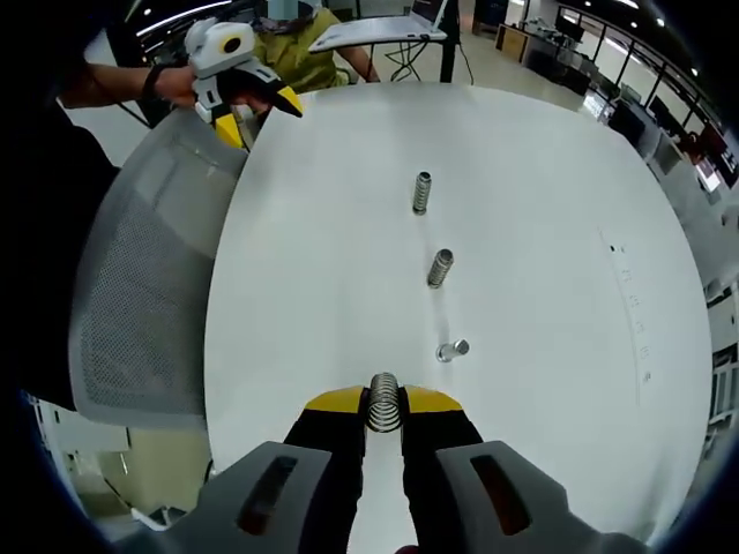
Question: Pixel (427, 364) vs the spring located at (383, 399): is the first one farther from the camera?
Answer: Yes.

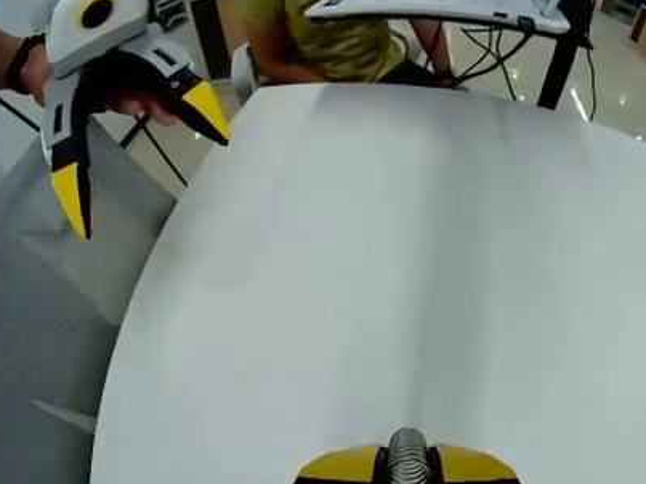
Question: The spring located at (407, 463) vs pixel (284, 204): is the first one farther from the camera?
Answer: No.

